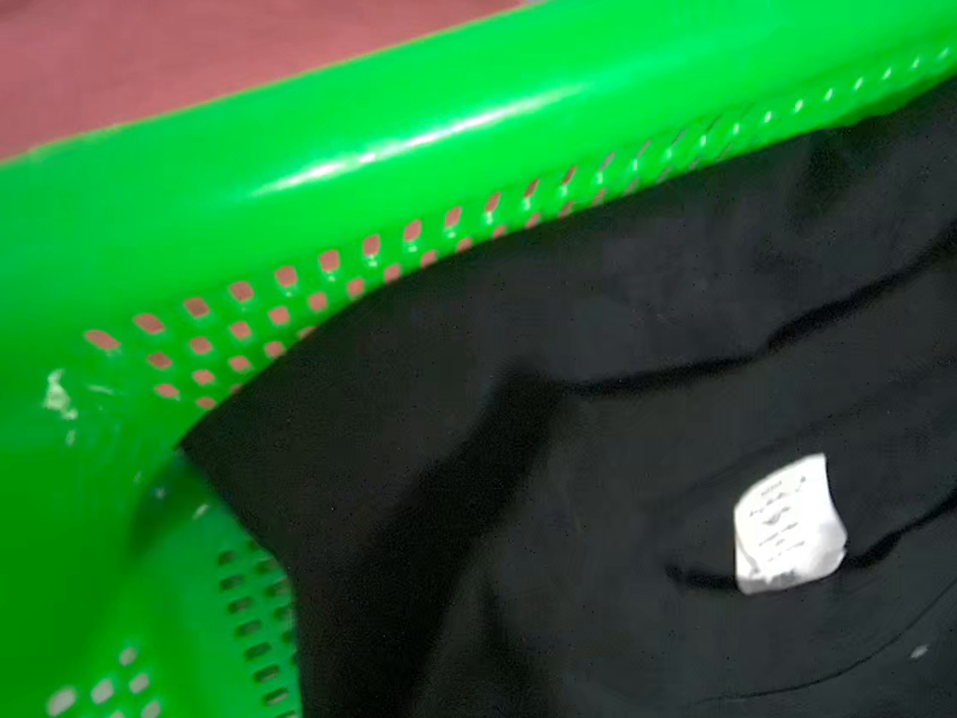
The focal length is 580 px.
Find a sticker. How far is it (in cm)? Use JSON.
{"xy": [788, 525], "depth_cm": 13.3}
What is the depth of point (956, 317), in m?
0.132
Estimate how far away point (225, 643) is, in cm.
15.1
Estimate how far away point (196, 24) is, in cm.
14.8
